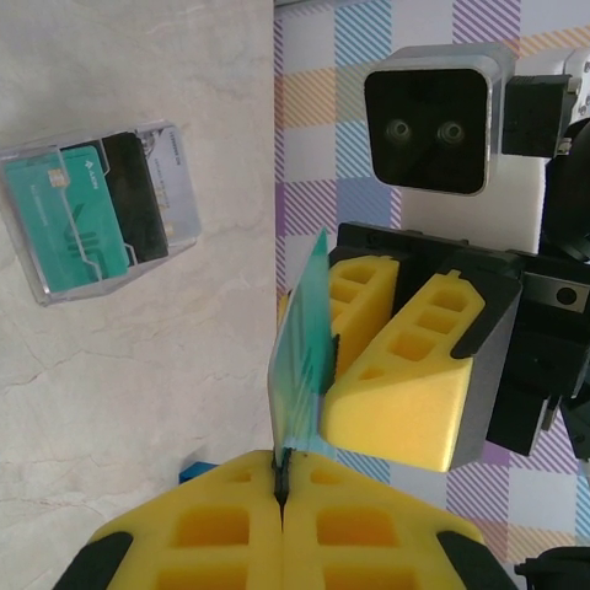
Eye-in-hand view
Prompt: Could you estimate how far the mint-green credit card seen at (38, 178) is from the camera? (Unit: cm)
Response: 30.6 centimeters.

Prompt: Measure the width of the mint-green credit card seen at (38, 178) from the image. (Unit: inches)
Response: 2.3 inches.

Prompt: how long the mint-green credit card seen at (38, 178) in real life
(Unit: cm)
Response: 8.9 centimeters.

